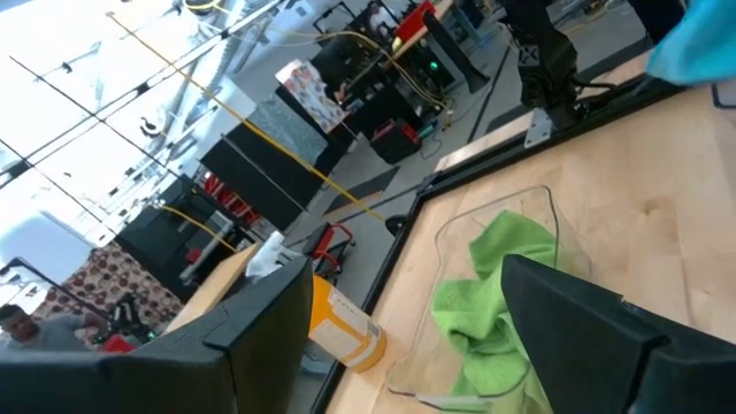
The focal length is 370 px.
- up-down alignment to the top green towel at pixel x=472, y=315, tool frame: Down: 19.3 centimeters.
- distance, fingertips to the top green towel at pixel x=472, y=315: 33.1 centimeters.
